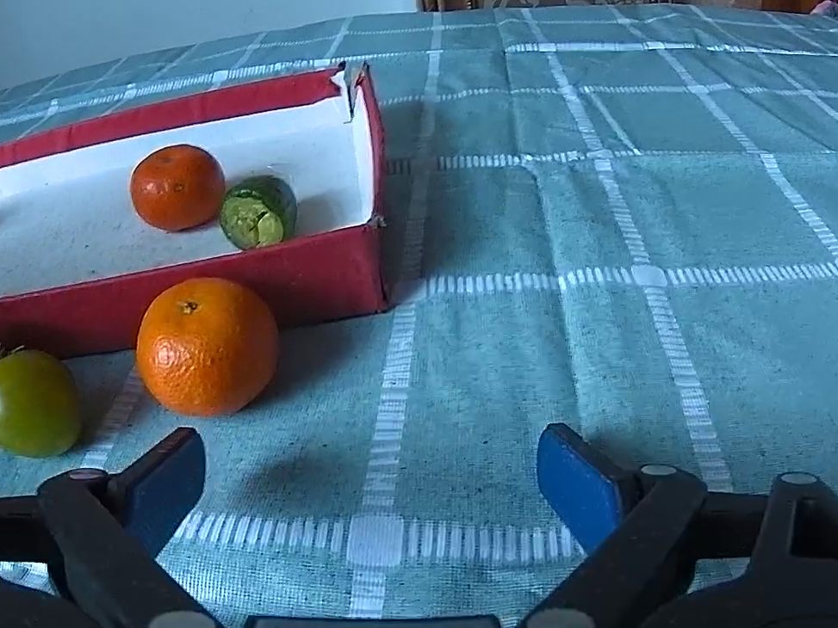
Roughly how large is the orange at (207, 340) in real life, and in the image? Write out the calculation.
Actual size: about 4.1 cm
Endpoints: (207, 278), (207, 415)
Apparent size = 415 - 278 = 137 px
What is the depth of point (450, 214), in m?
0.273
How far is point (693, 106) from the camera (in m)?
0.349
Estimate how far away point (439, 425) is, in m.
0.177
